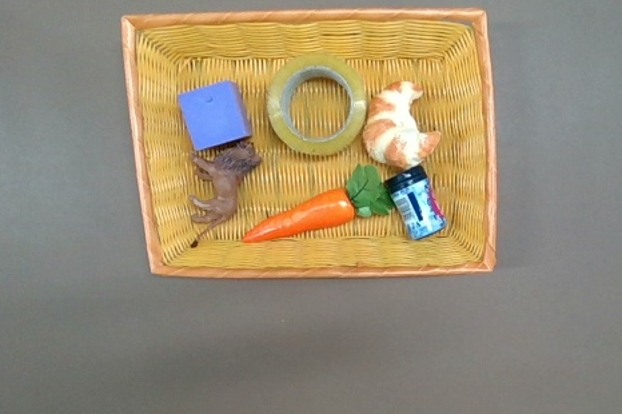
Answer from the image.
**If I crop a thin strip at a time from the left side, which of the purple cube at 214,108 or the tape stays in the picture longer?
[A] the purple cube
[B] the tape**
[B] the tape

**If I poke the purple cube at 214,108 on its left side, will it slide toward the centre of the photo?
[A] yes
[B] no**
[A] yes

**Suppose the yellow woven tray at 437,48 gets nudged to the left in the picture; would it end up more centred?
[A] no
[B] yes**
[B] yes

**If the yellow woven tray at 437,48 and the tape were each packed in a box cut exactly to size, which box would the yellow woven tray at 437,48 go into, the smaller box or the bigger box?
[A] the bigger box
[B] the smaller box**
[A] the bigger box

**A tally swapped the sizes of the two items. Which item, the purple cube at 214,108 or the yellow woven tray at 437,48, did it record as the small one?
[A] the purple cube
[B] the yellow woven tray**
[B] the yellow woven tray

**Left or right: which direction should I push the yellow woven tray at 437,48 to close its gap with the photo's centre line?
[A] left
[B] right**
[A] left

